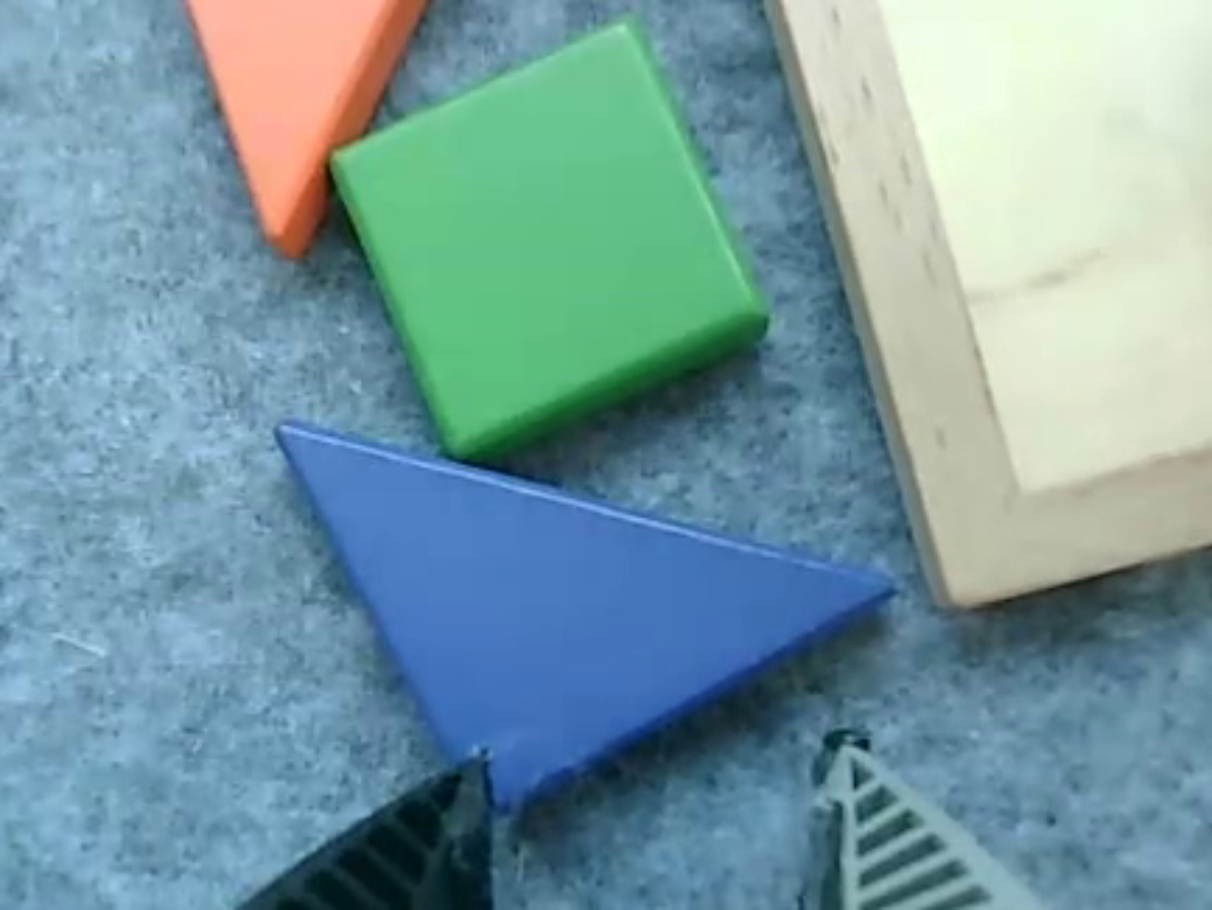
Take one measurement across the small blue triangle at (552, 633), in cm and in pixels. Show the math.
Physical size ≈ 3.1 cm
Endpoints: (509, 803), (587, 500)
Size in the image = √((587 - 509)² + (803 - 500)²) = 313 px
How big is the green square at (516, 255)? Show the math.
Physical size ≈ 3.4 cm
Endpoints: (389, 310), (703, 175)
Size in the image = √((703 - 389)² + (310 - 175)²) = 342 px
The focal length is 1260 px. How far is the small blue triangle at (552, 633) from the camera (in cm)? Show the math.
Distance = focal length · physical size / size in the image = 1260 · 3.1 / 313 = 12.5 cm
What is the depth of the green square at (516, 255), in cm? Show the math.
Distance = focal length · physical size / size in the image = 1260 · 3.4 / 342 = 12.5 cm
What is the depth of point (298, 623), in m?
0.14
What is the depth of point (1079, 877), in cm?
12.6
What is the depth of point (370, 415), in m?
0.14
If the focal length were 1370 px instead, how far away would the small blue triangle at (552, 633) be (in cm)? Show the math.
Distance = focal length · physical size / size in the image = 1370 · 3.1 / 313 = 13.6 cm
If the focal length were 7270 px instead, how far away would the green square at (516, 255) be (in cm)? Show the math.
Distance = focal length · physical size / size in the image = 7270 · 3.4 / 342 = 72.3 cm
